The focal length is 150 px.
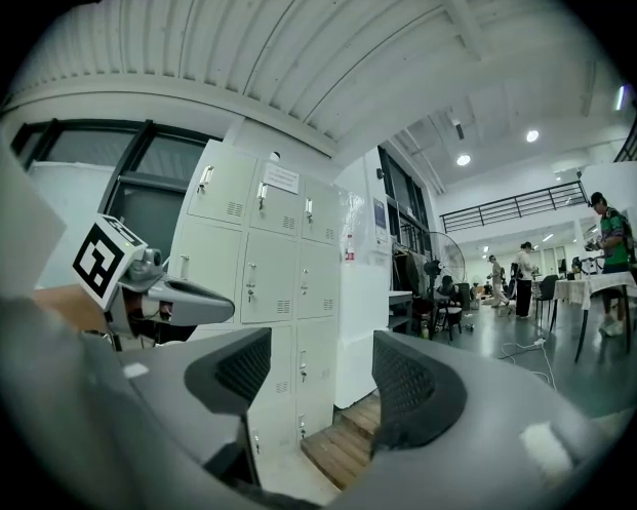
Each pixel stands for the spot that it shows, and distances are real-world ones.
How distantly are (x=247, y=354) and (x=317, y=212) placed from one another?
957 millimetres

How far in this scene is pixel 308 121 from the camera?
1462 mm

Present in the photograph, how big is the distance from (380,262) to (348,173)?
50.85 inches

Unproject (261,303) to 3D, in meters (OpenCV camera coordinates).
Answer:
(-0.270, 0.226, 0.687)

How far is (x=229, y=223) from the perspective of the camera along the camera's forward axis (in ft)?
2.15

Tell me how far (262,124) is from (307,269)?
5.255 ft

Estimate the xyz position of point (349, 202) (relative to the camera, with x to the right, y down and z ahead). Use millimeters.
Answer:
(256, -437, 1247)

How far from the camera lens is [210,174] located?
0.62 meters

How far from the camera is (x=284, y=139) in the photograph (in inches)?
56.80

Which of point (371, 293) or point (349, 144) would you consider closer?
point (371, 293)

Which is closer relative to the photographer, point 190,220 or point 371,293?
point 190,220

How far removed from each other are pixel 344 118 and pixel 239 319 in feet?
6.83

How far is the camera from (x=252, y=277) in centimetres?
68.4

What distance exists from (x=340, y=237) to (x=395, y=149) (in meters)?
4.23

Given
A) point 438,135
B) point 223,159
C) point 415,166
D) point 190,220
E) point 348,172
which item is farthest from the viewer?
point 415,166

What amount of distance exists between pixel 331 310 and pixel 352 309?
134 millimetres

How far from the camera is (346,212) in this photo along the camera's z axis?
1184 millimetres

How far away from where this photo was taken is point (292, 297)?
78.6 cm

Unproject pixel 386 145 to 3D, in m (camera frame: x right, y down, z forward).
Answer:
(1.822, -2.973, 3.499)

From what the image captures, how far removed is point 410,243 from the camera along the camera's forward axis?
3515 millimetres

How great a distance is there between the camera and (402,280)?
208.1 cm

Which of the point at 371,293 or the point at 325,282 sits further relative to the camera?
the point at 371,293

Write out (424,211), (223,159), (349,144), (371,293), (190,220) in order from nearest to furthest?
(190,220) < (223,159) < (371,293) < (349,144) < (424,211)
